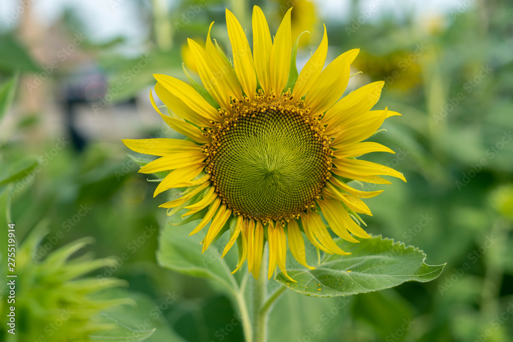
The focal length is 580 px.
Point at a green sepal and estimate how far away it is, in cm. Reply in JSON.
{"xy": [293, 66], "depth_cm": 39.5}
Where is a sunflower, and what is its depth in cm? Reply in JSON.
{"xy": [269, 145], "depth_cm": 41.1}
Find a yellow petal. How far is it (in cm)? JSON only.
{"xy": [241, 55], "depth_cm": 37.8}
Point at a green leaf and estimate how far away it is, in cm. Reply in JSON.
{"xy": [362, 269], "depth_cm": 38.1}
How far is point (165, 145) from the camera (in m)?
0.390
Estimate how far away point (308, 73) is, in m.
0.385
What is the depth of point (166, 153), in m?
0.391
